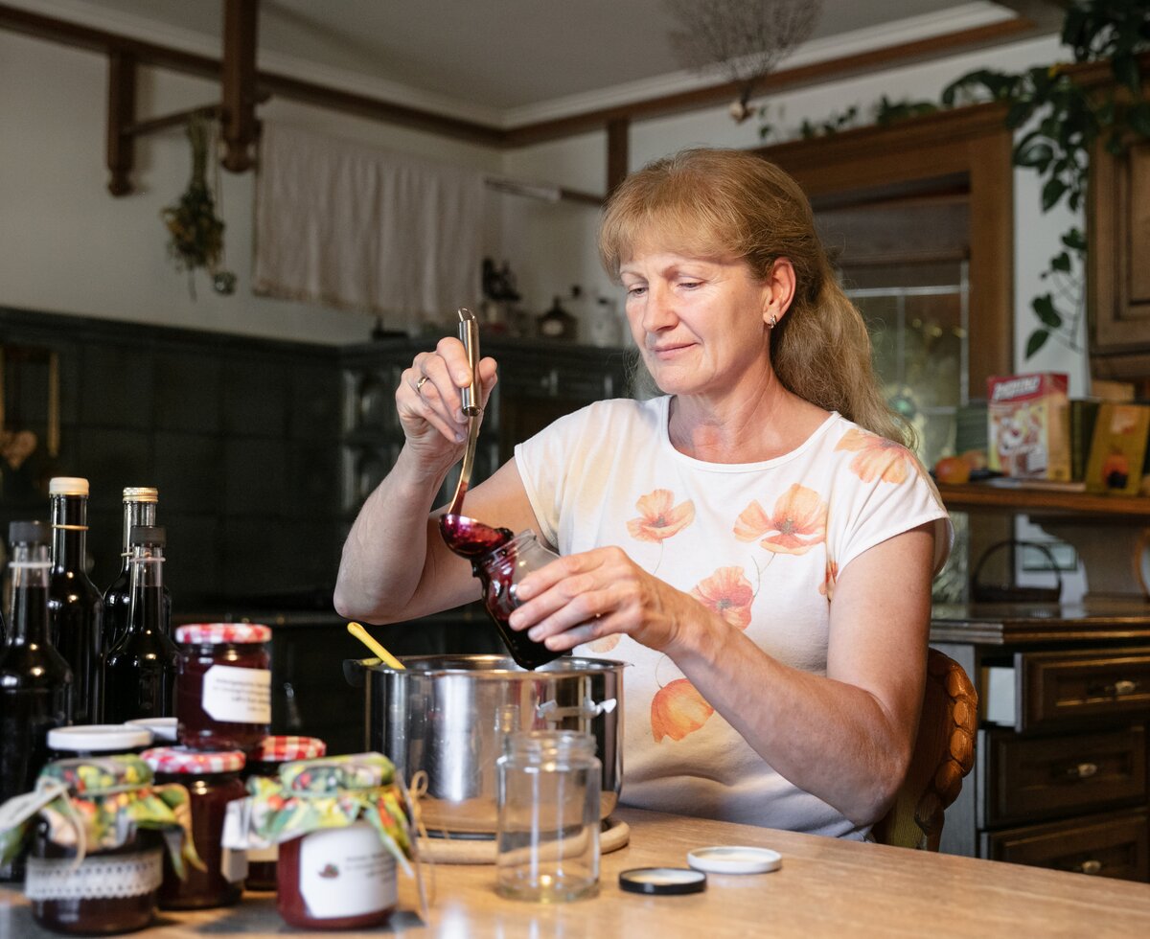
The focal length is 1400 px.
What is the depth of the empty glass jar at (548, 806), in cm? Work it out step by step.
Edges: (549, 730), (547, 902)
Physical size ≈ 12.3 cm
Size in the image = √((549 − 547)² + (902 − 730)²) = 172 px
Depth = focal length × physical size ÷ size in the image = 1400 × 12.3 ÷ 172 = 100.1 cm
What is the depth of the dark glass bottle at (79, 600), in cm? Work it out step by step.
Edges: (76, 477), (76, 724)
Physical size ≈ 20.7 cm
Size in the image = 724 − 477 = 247 px
Depth = focal length × physical size ÷ size in the image = 1400 × 20.7 ÷ 247 = 117.3 cm
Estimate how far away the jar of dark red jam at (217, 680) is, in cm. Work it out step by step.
Edges: (225, 622), (225, 749)
Physical size ≈ 8.8 cm
Size in the image = 749 − 622 = 127 px
Depth = focal length × physical size ÷ size in the image = 1400 × 8.8 ÷ 127 = 97.0 cm
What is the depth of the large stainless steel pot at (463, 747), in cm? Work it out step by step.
Edges: (363, 745), (621, 745)
Physical size ≈ 20.2 cm
Size in the image = 621 − 363 = 258 px
Depth = focal length × physical size ÷ size in the image = 1400 × 20.2 ÷ 258 = 109.6 cm
